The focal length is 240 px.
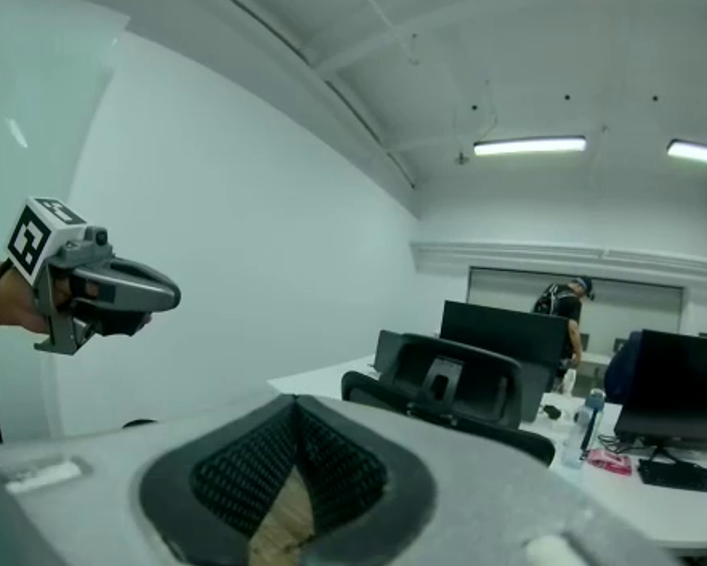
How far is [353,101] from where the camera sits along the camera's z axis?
9.656 feet

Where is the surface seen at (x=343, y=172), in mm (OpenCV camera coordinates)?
(-77, -1281, 2668)

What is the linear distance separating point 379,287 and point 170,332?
9.067 ft

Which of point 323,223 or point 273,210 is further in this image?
point 323,223

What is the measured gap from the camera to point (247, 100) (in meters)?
1.529

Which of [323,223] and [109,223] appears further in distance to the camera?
[323,223]

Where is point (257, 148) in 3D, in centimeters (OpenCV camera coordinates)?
(-73.7, -109.6, 167.5)

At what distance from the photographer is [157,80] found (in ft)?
3.039

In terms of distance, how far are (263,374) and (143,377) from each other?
1.007 meters

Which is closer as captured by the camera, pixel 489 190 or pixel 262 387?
pixel 262 387

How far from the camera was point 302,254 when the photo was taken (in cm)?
220.8

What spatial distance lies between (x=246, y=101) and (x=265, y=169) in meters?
0.592

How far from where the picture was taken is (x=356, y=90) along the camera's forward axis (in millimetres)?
2864

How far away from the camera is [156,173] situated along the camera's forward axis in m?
1.065

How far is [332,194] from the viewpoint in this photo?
2524 mm

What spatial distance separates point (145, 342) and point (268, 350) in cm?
103.0

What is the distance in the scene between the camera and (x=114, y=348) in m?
0.967
